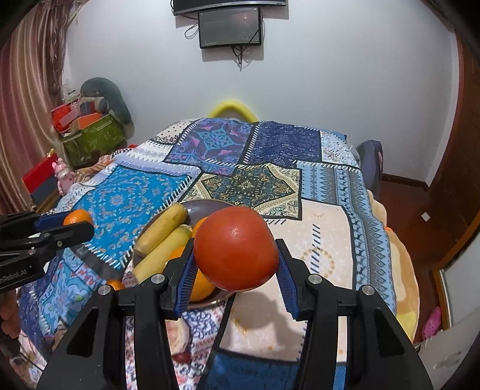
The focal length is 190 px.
Before the grasp: does the red tomato at x=235, y=252 fit within a 6.2 cm grip aperture? True or false?
true
Taking depth into account, what's the distance between the red tomato at x=235, y=252 and the brown plate at x=199, y=209? Measure in cm. Leave out the unit.
24.2
